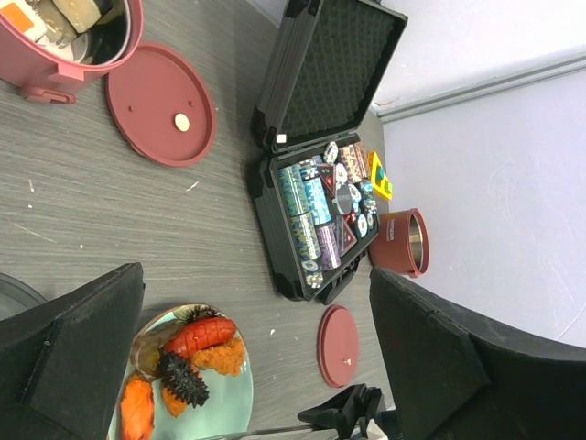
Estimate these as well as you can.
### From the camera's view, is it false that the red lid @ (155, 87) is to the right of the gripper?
Yes.

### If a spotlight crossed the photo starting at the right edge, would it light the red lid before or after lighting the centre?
After.

